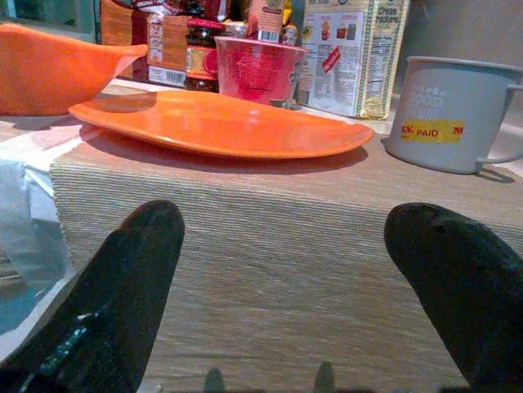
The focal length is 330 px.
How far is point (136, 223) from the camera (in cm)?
7.9
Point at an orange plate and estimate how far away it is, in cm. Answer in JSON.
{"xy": [153, 115], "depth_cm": 28.7}
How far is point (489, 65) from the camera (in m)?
0.215
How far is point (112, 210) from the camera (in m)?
0.174
